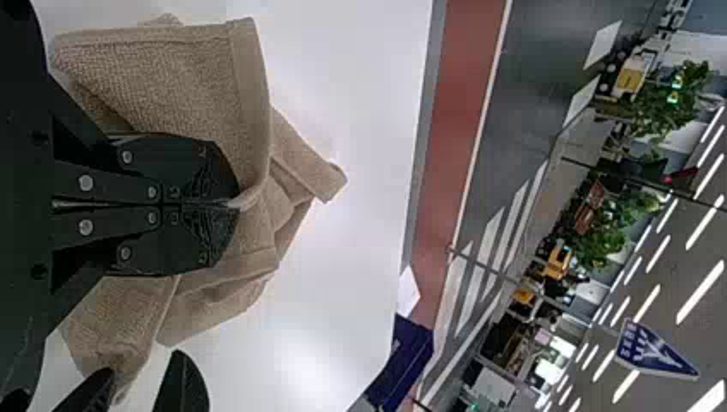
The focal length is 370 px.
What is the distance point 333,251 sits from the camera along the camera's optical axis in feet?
1.676

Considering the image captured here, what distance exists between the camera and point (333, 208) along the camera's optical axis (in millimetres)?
474

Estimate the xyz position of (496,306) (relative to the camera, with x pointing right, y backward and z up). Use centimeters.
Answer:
(280.5, -783.1, -215.6)

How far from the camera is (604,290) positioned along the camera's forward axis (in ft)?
37.360

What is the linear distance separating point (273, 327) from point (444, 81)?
6.986ft

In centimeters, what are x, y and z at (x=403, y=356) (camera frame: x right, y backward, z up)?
(23.5, -217.2, -88.9)

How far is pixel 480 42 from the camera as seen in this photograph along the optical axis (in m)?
2.484

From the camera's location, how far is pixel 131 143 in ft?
0.523

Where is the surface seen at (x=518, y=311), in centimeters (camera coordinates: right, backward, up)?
(357.7, -853.8, -247.3)

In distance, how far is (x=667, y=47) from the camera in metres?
10.930

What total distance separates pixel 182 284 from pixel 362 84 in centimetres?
27.8

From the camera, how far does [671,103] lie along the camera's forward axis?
7077 millimetres

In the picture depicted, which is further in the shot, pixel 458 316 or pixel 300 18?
pixel 458 316

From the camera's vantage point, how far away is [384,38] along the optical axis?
420 mm

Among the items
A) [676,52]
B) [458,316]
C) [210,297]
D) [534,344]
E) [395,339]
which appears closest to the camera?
[210,297]

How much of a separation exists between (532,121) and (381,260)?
14.235 feet

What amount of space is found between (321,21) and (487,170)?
142.18 inches

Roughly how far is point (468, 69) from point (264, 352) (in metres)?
2.439

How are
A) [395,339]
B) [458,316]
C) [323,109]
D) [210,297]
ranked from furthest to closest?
[458,316] > [395,339] > [323,109] > [210,297]

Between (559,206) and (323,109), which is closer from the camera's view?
(323,109)

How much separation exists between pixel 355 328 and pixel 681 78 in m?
9.923

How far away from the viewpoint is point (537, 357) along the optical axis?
9.135m

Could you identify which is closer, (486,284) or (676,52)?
(486,284)
